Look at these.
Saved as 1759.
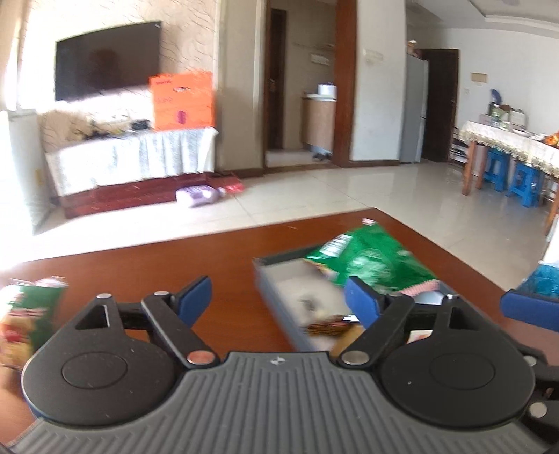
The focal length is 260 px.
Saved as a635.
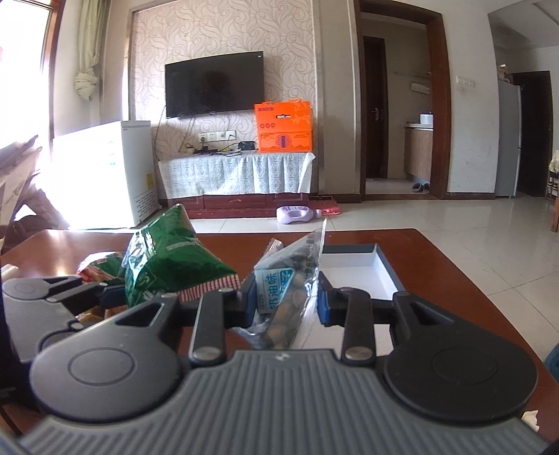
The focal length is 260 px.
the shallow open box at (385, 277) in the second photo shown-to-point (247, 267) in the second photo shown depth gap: 76 mm
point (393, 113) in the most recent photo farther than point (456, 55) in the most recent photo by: 1428 mm
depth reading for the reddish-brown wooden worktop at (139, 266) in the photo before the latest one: 337 mm
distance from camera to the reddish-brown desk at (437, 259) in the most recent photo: 430 mm
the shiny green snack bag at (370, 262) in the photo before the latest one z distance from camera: 252 mm
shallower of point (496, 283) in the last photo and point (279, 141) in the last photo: Point (496, 283) in the last photo
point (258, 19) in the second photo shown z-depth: 1906 mm
